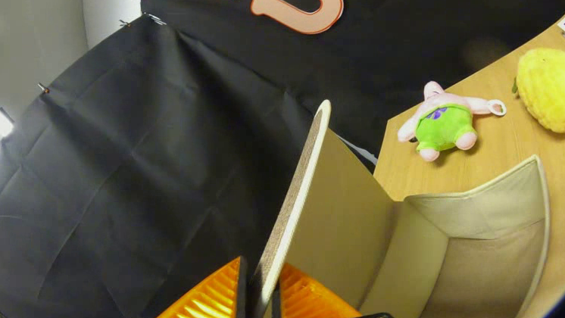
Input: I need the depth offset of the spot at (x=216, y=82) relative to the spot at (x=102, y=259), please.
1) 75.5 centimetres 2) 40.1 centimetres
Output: 2) 40.1 centimetres
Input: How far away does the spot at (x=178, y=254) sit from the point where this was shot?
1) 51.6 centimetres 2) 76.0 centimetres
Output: 2) 76.0 centimetres
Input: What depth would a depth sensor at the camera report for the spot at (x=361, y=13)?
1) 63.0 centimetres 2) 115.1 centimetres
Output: 1) 63.0 centimetres
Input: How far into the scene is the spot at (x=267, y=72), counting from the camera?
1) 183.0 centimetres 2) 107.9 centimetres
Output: 2) 107.9 centimetres
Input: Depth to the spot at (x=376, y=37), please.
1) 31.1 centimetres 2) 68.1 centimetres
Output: 2) 68.1 centimetres
